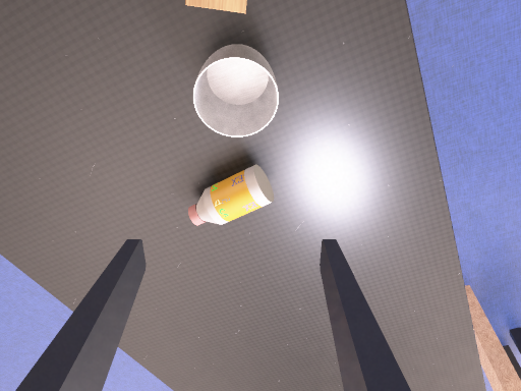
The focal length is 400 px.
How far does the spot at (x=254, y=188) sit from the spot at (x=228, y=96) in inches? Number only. 4.8
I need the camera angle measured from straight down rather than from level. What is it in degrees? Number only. 39
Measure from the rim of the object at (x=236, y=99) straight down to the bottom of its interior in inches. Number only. 2.6
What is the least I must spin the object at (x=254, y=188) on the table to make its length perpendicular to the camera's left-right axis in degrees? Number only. 61
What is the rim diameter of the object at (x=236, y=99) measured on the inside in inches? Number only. 3.5
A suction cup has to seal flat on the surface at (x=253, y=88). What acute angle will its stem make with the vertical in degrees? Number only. 0
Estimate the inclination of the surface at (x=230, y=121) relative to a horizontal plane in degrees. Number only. 85
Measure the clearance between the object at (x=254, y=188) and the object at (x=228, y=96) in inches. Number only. 2.9
